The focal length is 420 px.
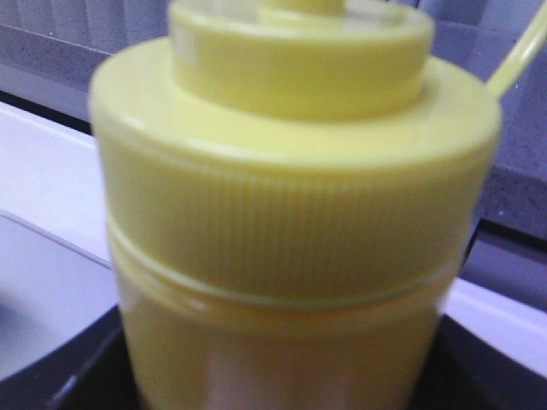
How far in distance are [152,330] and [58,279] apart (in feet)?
0.64

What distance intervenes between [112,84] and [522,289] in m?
0.34

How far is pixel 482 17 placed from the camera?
0.81 meters

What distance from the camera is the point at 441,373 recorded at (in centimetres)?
7.0

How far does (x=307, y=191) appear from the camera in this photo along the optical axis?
4.6cm

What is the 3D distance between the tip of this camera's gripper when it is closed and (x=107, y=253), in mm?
225

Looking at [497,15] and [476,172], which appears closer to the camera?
[476,172]

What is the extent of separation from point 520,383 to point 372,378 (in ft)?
0.07

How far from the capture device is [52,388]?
6.1 cm

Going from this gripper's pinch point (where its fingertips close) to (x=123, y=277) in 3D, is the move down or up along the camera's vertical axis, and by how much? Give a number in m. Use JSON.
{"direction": "up", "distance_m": 0.020}

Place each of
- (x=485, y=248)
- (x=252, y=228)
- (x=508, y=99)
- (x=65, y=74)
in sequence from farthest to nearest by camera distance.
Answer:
(x=65, y=74)
(x=508, y=99)
(x=485, y=248)
(x=252, y=228)

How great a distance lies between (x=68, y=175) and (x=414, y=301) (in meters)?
0.39

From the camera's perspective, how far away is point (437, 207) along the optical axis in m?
0.06

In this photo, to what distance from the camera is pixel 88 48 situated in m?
0.41

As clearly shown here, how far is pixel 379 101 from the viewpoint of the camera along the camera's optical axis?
0.06 metres

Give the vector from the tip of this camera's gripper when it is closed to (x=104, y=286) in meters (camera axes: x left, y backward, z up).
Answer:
(0.093, -0.113, -0.018)

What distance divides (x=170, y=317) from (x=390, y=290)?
0.104 ft

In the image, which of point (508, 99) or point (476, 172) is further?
point (508, 99)

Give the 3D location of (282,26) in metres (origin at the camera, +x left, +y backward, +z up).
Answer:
(-0.001, -0.054, 0.022)

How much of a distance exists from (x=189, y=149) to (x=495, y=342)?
29.1cm

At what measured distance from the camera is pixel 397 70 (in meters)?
0.06

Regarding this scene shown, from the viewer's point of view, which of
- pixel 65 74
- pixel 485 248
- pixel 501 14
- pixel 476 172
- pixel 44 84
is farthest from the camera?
pixel 501 14

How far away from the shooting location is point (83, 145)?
441 mm

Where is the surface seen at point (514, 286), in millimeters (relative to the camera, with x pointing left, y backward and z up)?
(-180, -315, -68)

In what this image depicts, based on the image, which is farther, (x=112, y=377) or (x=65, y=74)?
(x=65, y=74)

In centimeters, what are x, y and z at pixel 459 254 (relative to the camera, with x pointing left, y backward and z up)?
(-4.0, -9.1, -1.3)

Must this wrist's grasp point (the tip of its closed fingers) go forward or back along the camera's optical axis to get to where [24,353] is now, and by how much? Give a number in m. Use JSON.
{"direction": "forward", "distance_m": 0.075}
